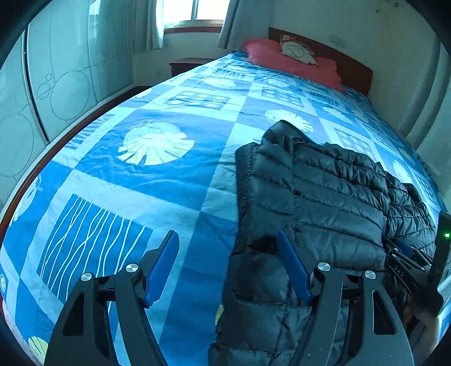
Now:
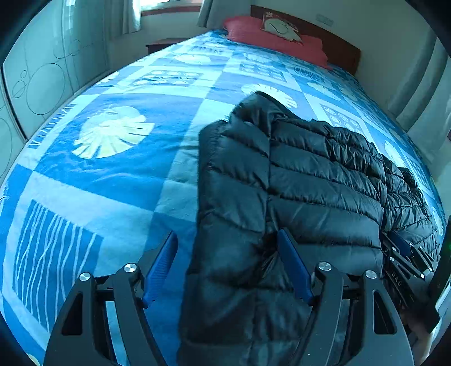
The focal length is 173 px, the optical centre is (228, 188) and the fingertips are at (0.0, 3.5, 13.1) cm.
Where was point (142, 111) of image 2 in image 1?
[182, 128]
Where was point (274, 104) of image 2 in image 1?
[295, 130]
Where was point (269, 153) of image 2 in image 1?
[292, 168]
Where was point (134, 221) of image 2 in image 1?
[182, 217]
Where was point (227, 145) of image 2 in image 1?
[261, 161]
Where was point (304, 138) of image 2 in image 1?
[318, 159]
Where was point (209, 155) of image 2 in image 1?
[247, 168]
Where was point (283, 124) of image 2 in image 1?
[302, 146]
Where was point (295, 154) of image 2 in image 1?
[311, 170]
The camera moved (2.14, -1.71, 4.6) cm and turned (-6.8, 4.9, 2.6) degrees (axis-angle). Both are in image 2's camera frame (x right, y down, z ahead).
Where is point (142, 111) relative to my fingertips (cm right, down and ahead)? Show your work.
In image 1: (182, 128)
Lens distortion: too large to triangulate
Estimated depth ≈ 23.5 cm
Right of the camera ≈ -13.9 cm
Down from the camera ≈ -12.7 cm
Offset = (right, down, depth) - fingertips = (-13.9, -12.7, 23.5) - (0.0, 3.5, 13.1) = (-13.9, -16.2, 10.4) cm
Between the fingers? no
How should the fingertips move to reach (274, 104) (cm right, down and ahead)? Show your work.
In image 1: (295, 130)
Lens distortion: too large to triangulate
Estimated depth ≈ 17.5 cm
Right of the camera ≈ 5.3 cm
Down from the camera ≈ -9.7 cm
Offset = (right, down, depth) - fingertips = (5.3, -9.7, 17.5) - (0.0, 3.5, 13.1) = (5.3, -13.2, 4.4) cm
Between the fingers? no
